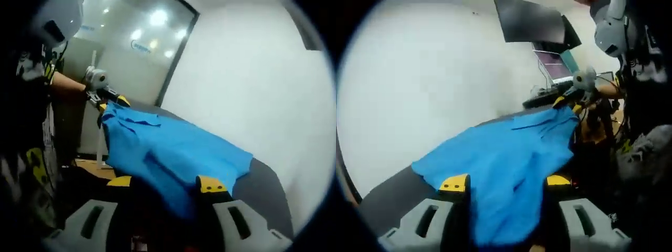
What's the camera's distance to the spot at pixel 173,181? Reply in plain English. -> 11 cm or so.
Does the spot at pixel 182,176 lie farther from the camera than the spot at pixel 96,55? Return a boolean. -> False
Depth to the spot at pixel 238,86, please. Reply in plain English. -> Around 64 cm.
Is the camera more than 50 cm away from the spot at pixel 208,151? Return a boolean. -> False
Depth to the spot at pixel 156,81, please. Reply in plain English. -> Maybe 117 cm.
